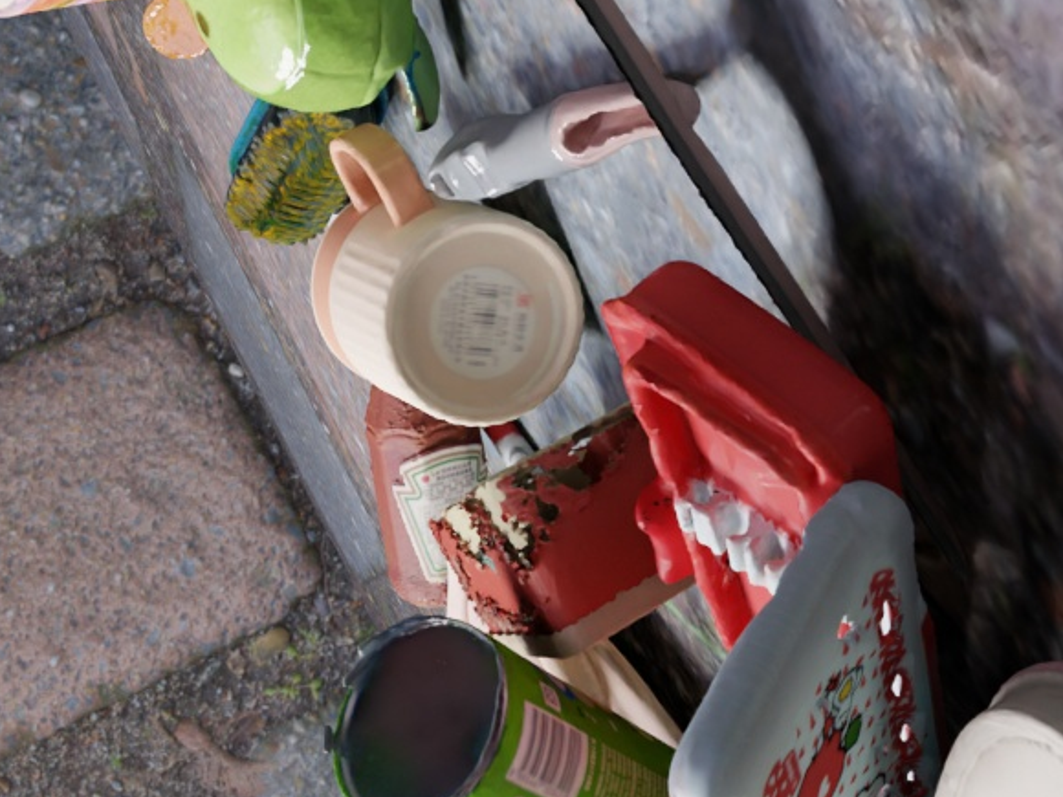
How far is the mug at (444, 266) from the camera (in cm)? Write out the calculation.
Endpoints: (328, 226), (566, 377)
True span ≈ 10.8 cm
Span in the image = √((566 - 328)² + (377 - 226)²) = 282 px
Focal length ≈ 1680 px
Distance from the camera = focal length × true span / span in the image = 1680 × 10.8 / 282 = 64.3 cm
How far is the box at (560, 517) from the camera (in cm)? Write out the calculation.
Endpoints: (450, 575), (655, 466)
True span ≈ 8.1 cm
Span in the image = √((655 - 450)² + (575 - 466)²) = 232 px
Distance from the camera = focal length × true span / span in the image = 1680 × 8.1 / 232 = 58.7 cm
